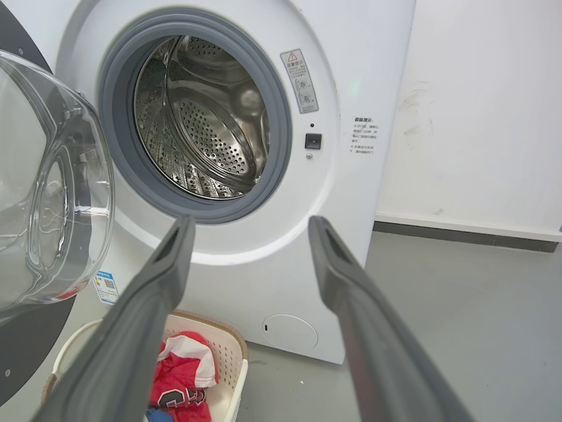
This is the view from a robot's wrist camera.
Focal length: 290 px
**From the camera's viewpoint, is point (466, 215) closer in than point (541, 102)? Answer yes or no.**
No

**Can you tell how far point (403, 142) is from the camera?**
952 millimetres

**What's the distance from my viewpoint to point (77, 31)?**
404 millimetres

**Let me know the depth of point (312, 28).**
337 millimetres

